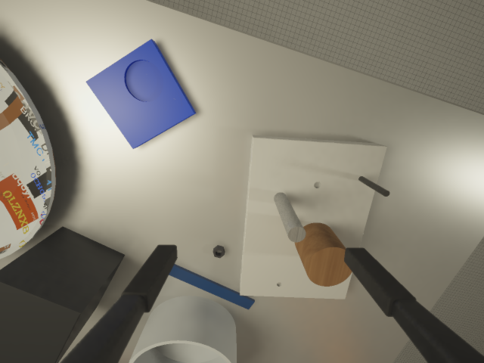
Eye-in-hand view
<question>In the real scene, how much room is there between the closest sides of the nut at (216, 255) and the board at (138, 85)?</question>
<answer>14.4 centimetres</answer>
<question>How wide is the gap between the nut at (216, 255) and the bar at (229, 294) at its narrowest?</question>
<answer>3.9 centimetres</answer>
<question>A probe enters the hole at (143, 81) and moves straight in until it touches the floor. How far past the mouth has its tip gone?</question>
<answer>0.4 centimetres</answer>
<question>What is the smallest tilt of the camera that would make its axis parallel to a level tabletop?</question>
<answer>71°</answer>
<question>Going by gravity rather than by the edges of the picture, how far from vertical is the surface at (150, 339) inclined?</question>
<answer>1°</answer>
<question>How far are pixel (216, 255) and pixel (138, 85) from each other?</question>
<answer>20.1 centimetres</answer>
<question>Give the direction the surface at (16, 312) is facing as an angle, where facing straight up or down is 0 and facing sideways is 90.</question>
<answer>0°</answer>
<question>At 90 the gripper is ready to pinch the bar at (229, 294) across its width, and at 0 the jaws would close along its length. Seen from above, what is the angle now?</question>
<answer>30°</answer>
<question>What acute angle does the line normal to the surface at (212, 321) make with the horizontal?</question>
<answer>1°</answer>
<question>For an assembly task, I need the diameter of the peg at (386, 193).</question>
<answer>0.6 centimetres</answer>
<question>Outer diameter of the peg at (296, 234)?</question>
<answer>1.4 centimetres</answer>
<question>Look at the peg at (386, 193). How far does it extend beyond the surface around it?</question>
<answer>4.1 centimetres</answer>
